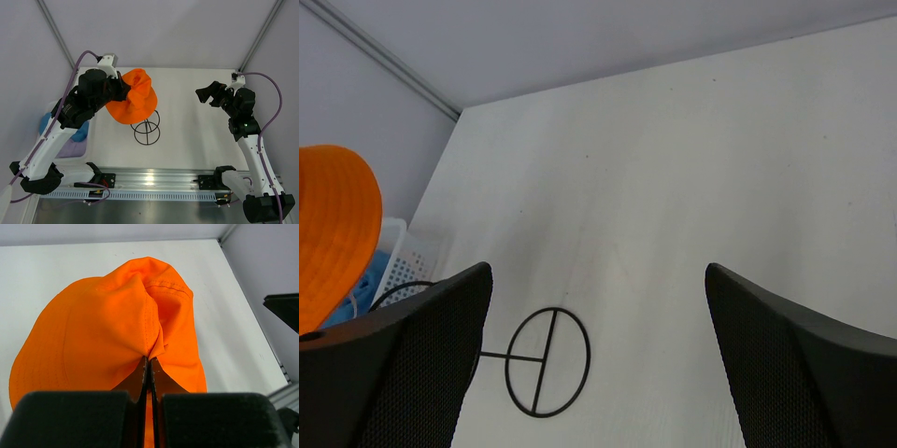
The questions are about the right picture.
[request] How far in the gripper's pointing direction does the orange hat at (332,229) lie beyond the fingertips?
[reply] 8 cm more.
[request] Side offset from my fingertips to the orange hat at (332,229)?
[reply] Maybe 19 cm to the left.
